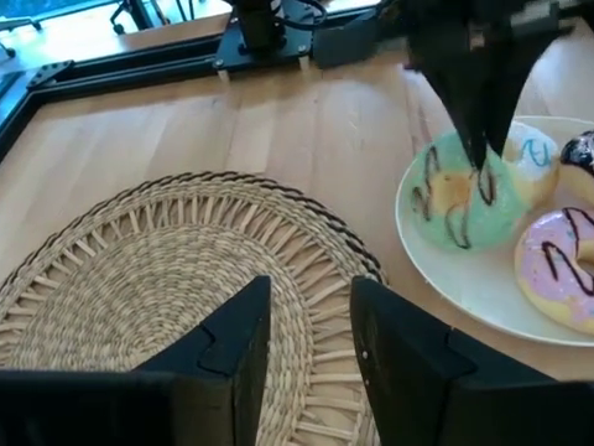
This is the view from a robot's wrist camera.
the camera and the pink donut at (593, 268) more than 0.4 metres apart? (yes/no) no
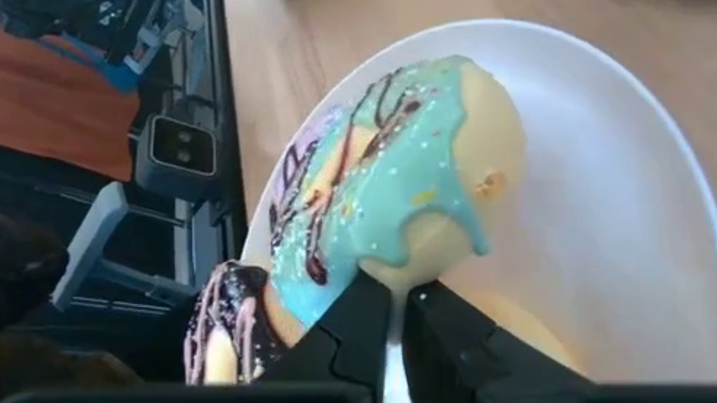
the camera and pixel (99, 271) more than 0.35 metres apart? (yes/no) yes
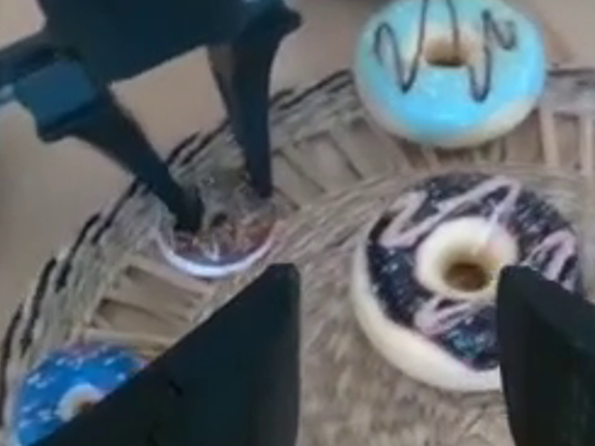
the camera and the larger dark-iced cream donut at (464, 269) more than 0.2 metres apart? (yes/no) yes
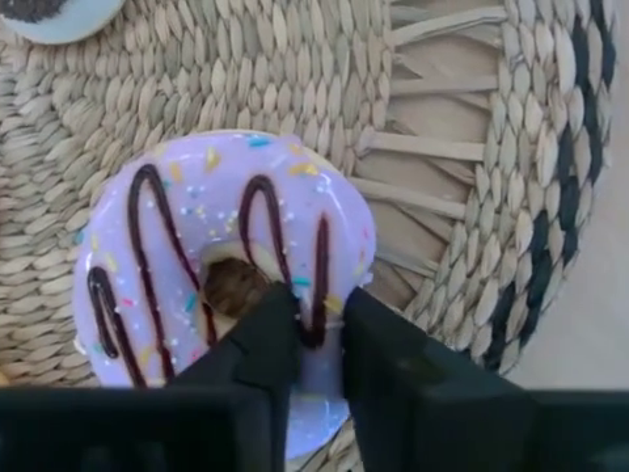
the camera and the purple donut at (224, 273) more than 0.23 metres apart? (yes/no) no
